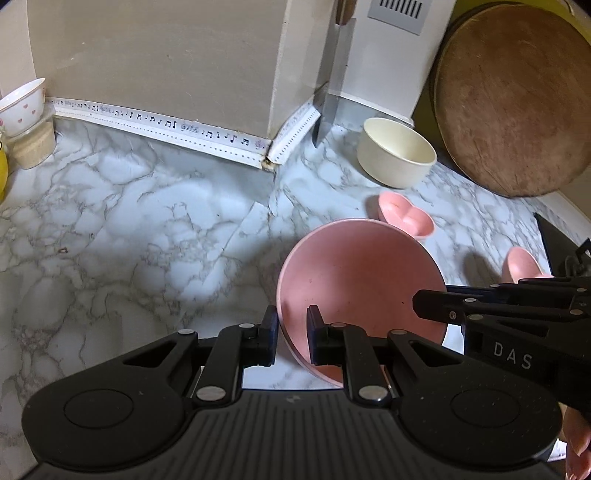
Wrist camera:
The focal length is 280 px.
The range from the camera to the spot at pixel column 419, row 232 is 0.314 m.
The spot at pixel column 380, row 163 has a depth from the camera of 0.332 m.
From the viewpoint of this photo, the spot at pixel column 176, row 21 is 0.172 m away.
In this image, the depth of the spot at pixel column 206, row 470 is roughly 0.035 m.
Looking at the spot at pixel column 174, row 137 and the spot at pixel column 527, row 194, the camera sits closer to the spot at pixel column 174, row 137.
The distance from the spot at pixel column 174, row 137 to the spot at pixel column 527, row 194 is 0.615 m.
